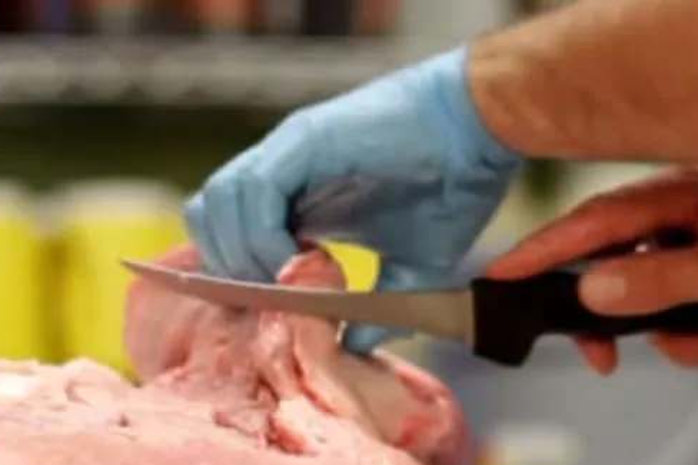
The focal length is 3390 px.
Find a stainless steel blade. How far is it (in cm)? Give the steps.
Pixel: (329, 301)
Edges: (123, 263), (472, 318)
Size in pixels = √((472 - 123)² + (318 - 263)²) = 353 px
True size ≈ 15.0 cm
Depth = focal length · true size / size in pixels = 3390 · 15.0 / 353 = 144.1 cm
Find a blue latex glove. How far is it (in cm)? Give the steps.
Pixel: (364, 183)
Edges: (192, 238), (501, 143)
Size in pixels = √((501 - 192)² + (238 - 143)²) = 323 px
True size ≈ 14.5 cm
Depth = focal length · true size / size in pixels = 3390 · 14.5 / 323 = 152.2 cm
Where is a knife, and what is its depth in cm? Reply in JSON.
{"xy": [454, 312], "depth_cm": 144.4}
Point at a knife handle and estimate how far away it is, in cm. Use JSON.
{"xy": [567, 315], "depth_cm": 147.8}
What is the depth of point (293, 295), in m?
1.432
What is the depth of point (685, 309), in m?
1.518
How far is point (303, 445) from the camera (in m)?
1.356
